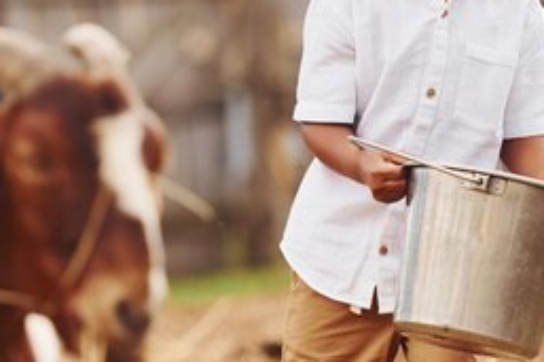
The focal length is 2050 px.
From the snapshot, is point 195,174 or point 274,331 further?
point 195,174

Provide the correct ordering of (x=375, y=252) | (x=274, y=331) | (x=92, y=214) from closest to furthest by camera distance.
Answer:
1. (x=92, y=214)
2. (x=375, y=252)
3. (x=274, y=331)

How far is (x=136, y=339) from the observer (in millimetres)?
3522

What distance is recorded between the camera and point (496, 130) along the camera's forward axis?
4.49 metres

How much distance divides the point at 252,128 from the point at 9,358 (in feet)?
22.5

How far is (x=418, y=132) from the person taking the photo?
175 inches

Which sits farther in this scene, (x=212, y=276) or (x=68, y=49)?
(x=212, y=276)

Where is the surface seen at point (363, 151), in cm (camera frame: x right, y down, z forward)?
(19, -6, 433)

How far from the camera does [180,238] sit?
11109 millimetres

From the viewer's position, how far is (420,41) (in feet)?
14.5

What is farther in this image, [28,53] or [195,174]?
[195,174]

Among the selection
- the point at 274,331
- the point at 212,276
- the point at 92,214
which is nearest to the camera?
the point at 92,214

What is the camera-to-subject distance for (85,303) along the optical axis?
3.56 metres

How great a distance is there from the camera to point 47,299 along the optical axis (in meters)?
3.70

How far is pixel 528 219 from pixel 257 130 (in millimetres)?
6764

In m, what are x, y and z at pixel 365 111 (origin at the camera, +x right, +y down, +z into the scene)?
(0.20, -0.15, 4.50)

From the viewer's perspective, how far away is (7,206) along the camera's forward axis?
3767 mm

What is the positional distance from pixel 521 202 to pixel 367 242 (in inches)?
21.3

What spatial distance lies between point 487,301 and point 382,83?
0.63 metres

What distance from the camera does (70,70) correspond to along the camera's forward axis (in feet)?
12.0

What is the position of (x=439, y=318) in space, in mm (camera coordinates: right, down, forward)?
(325, 268, 4047)

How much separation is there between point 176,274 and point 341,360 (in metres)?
6.58

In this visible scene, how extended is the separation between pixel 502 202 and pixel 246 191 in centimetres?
733
